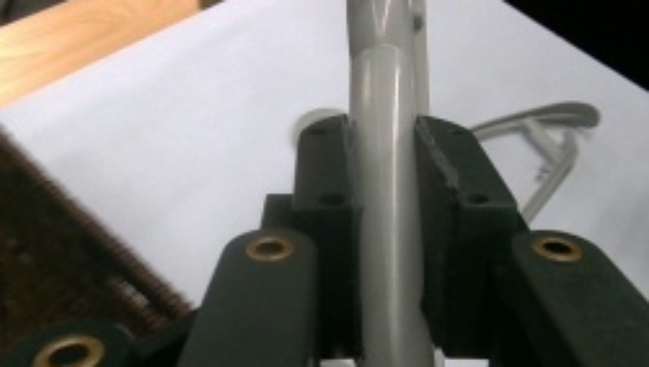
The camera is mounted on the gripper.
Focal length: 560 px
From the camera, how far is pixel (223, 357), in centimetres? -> 6.0
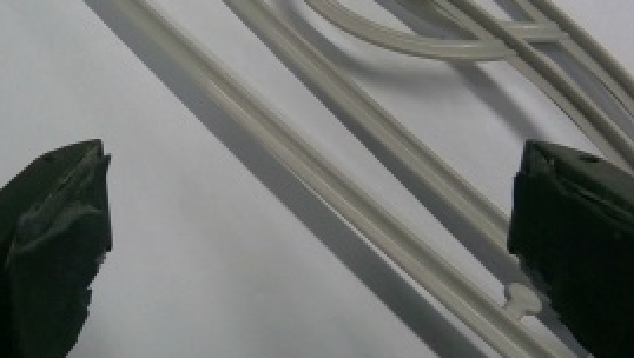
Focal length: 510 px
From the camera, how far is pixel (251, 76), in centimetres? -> 21.0
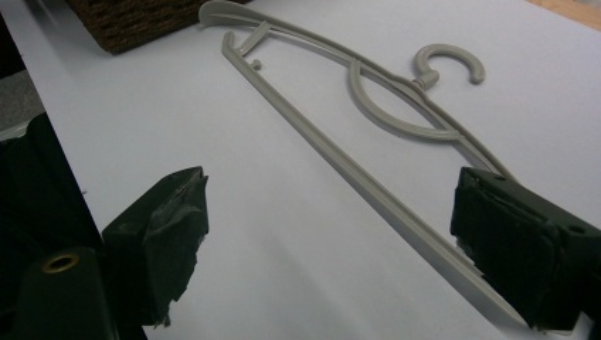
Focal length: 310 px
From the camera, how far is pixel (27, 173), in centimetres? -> 31.5
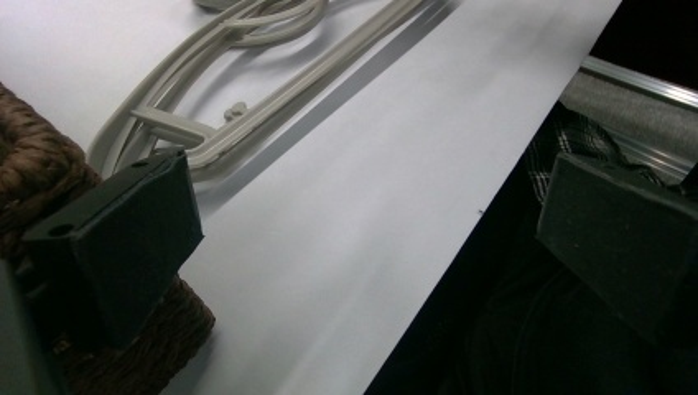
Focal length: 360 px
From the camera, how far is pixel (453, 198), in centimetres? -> 22.1
